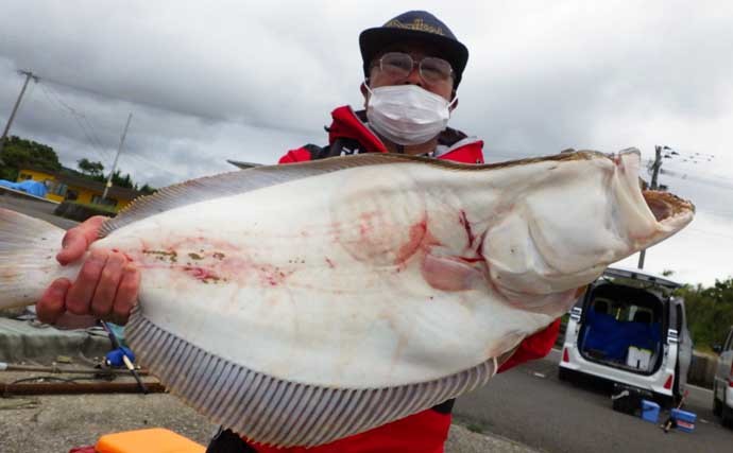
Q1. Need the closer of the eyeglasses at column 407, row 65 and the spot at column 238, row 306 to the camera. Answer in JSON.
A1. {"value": "spot at column 238, row 306"}

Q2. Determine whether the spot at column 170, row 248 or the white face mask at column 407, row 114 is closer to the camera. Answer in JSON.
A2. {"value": "spot at column 170, row 248"}

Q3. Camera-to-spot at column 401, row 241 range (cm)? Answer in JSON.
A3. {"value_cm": 92.3}

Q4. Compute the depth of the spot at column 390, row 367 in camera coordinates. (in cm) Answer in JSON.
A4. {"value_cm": 88.5}

